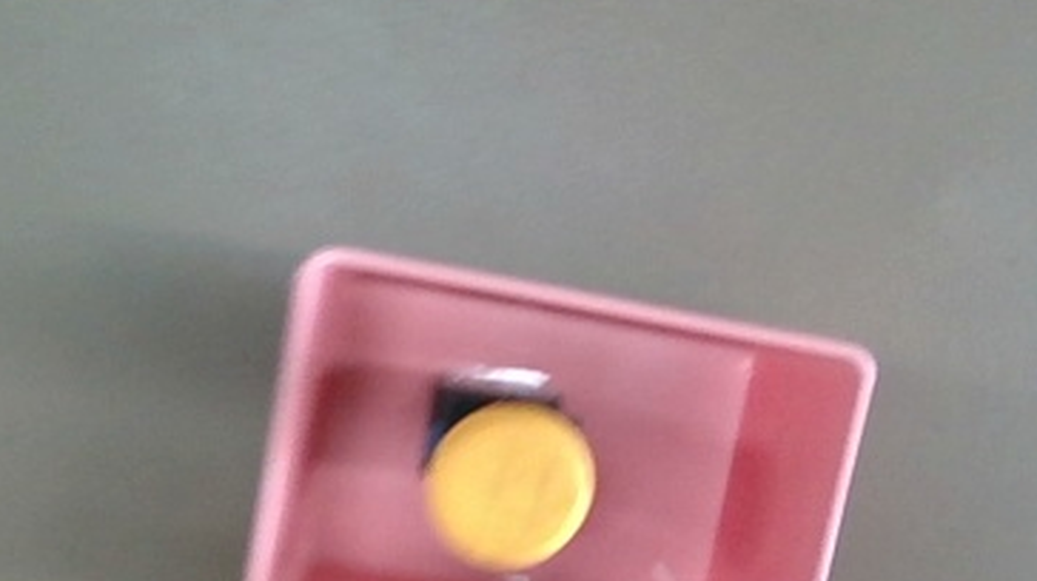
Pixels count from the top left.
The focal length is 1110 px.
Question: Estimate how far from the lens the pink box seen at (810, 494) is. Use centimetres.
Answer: 29.3 cm or so.

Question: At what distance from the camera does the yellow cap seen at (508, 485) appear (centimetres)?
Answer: That's 25.9 cm.

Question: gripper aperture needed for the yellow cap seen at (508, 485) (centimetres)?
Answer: Something like 4.0 cm.

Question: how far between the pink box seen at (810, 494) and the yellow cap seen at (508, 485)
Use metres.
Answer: roughly 0.089 m

